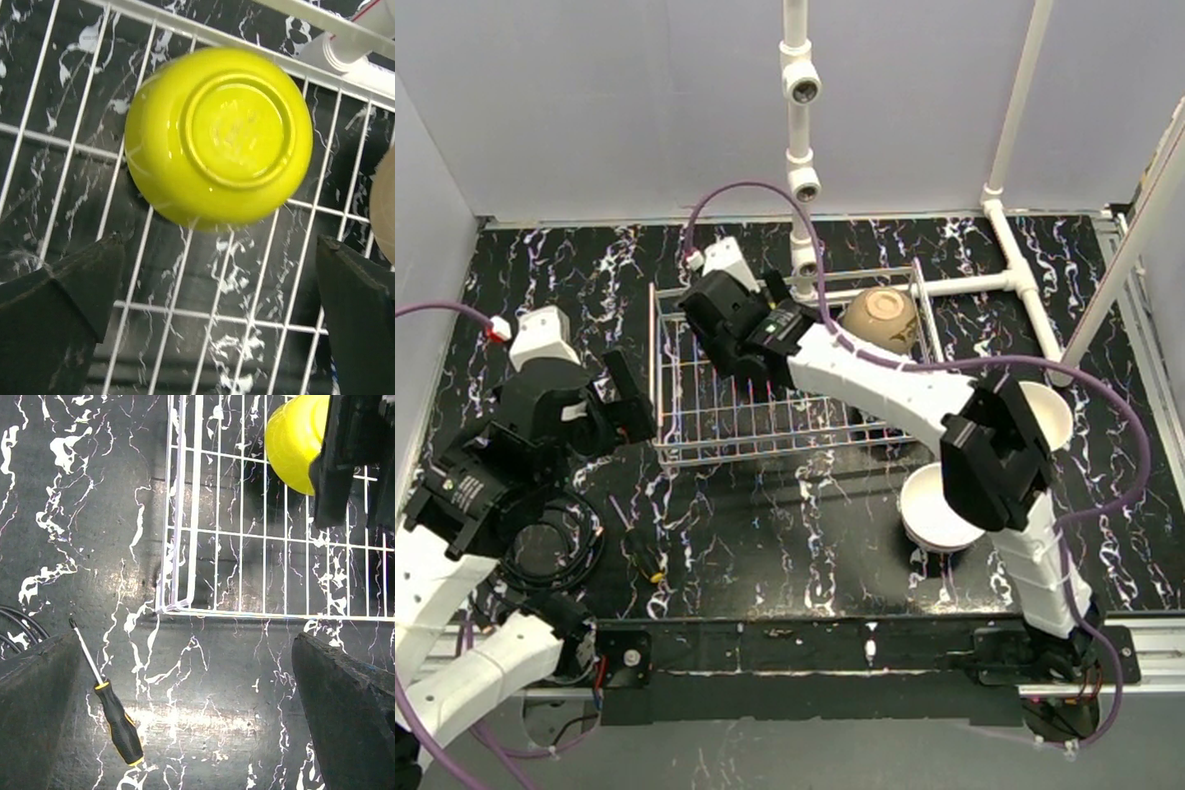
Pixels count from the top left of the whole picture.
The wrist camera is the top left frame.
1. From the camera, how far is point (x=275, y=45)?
Roughly 28.8 cm
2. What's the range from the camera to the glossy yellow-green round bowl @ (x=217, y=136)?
Roughly 18.3 cm
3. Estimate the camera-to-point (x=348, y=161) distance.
Roughly 30.2 cm
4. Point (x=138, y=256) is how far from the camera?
Roughly 26.9 cm
